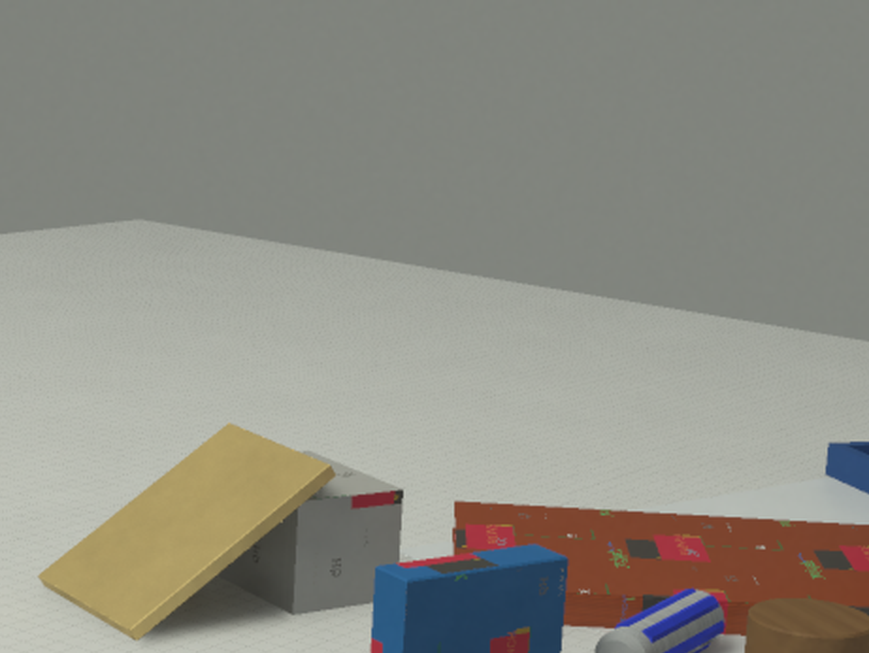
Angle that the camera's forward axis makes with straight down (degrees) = 80
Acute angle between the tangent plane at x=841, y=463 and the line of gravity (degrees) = 0
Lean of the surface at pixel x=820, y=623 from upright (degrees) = 90
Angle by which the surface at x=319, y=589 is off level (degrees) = 90
